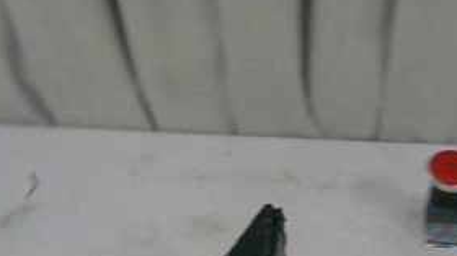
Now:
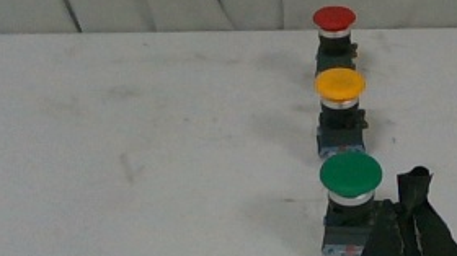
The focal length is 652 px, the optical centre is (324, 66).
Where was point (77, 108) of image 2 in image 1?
[159, 246]
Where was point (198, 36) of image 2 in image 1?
[285, 145]
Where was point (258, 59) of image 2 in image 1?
[355, 184]
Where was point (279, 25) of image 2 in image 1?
[375, 136]
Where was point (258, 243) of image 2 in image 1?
out of view
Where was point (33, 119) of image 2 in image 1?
out of view
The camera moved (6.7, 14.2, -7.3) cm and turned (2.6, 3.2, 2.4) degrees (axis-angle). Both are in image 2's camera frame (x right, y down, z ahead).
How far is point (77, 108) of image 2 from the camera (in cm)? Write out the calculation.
Match in image 1: (159, 246)
Lens distortion: small
Corrected for the turn = (159, 246) rotated by (-2.6, -3.2, -2.4) degrees = (126, 289)
Parallax in y = 289 - 108 = 181 px
Pixels from centre = 289 - 66 = 223 px
Depth = (focal length × move down - pixels from centre × move ahead) / parallax = (652 × 14.2 - 223 × (-7.3)) / 181 = (9258.4 - (-1627.9)) / 181 = 10886.3 / 181 = 60.1 cm
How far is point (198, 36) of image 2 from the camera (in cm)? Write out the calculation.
Match in image 1: (285, 145)
Lens distortion: small
Corrected for the turn = (285, 145) rotated by (-2.6, -3.2, -2.4) degrees = (252, 178)
Parallax in y = 178 - 36 = 142 px
Pixels from centre = 178 - 66 = 112 px
Depth = (focal length × move down - pixels from centre × move ahead) / parallax = (652 × 14.2 - 112 × (-7.3)) / 142 = (9258.4 - (-817.6)) / 142 = 10076 / 142 = 71.0 cm
